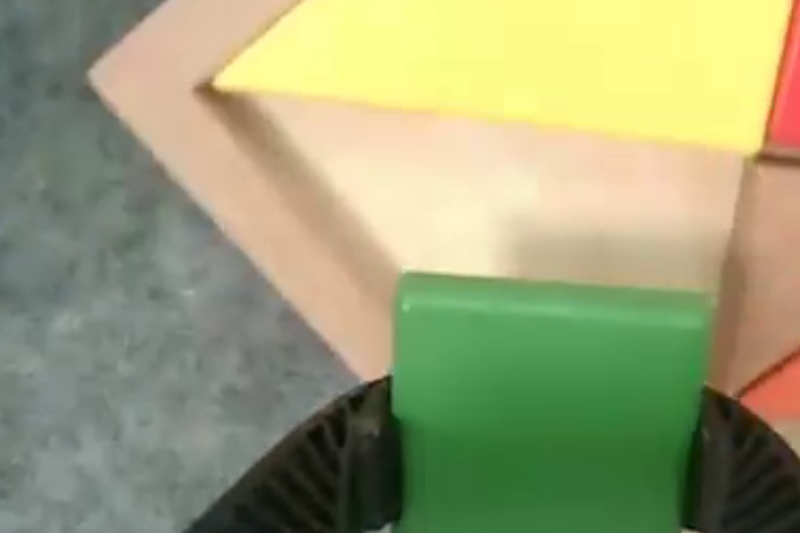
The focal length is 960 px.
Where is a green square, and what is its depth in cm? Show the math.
Position in the image: (544, 398)
Endpoints: (397, 415), (690, 435)
Span in pixels = sqrt((690 - 397)^2 + (435 - 415)^2) = 294 px
Real span: about 3.5 cm
Depth = focal length * real span / span in pixels = 960 * 3.5 / 294 = 11.4 cm
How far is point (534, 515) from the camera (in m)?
0.12
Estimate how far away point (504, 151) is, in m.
0.13
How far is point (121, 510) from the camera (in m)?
0.15
